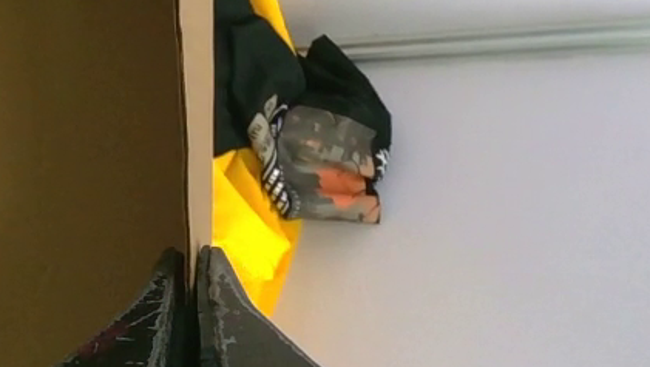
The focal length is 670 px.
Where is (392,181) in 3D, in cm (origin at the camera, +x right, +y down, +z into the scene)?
(7.8, -0.3, 82.8)

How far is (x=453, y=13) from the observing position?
0.852 meters

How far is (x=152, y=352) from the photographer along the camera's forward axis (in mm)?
86

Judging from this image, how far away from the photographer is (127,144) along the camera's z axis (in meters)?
0.170

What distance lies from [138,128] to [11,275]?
53mm

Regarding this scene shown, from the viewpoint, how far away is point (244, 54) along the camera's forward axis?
681 mm

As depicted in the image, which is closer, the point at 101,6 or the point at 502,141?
the point at 101,6

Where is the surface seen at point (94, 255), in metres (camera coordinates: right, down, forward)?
(-0.061, 0.019, 0.170)

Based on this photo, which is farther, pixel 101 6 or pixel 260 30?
pixel 260 30

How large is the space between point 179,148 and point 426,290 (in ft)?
2.018

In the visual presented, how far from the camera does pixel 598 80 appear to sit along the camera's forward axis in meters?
0.856

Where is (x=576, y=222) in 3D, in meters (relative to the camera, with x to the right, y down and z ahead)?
(0.263, 0.041, 0.767)

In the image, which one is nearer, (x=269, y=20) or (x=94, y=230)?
(x=94, y=230)

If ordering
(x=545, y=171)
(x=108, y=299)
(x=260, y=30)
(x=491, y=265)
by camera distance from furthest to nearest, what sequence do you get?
1. (x=545, y=171)
2. (x=491, y=265)
3. (x=260, y=30)
4. (x=108, y=299)

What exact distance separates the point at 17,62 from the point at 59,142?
26 millimetres

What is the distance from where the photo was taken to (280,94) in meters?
0.725

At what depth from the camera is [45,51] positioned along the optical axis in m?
0.173

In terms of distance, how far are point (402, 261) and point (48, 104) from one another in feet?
2.068

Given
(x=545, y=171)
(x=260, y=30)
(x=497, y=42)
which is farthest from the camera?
(x=497, y=42)

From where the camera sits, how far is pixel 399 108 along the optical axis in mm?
881

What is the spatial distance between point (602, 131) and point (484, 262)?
0.213 metres

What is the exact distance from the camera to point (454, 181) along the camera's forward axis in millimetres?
816

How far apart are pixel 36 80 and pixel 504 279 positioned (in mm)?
644
